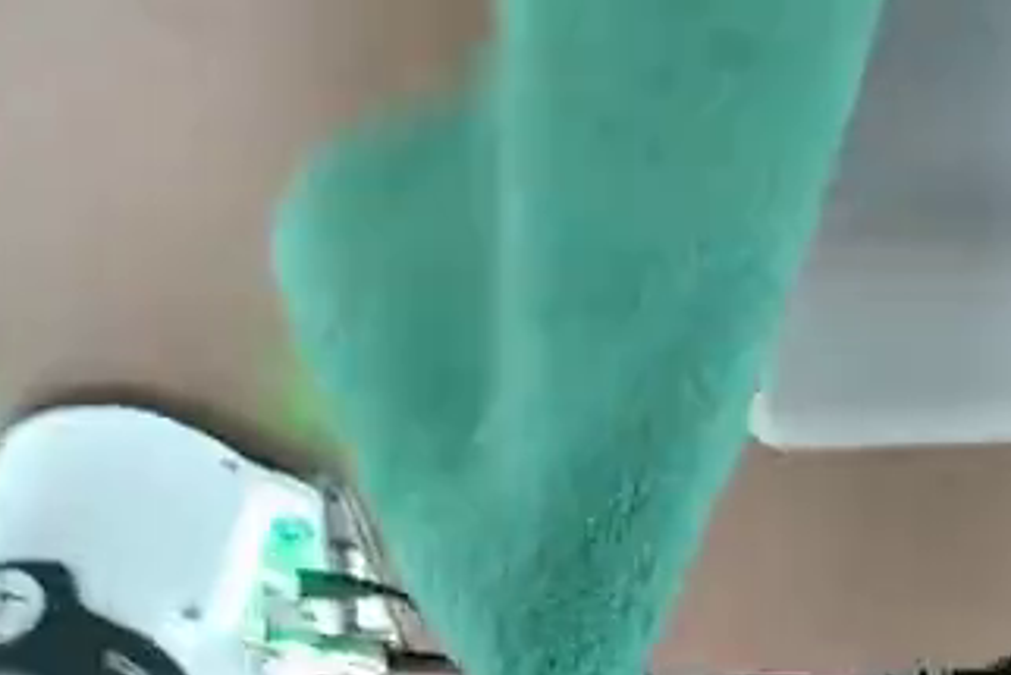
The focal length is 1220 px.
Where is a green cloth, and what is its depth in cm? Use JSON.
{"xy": [538, 271], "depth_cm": 17.9}
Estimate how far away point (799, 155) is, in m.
0.191
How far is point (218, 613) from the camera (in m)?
0.560
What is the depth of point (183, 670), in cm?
54.7
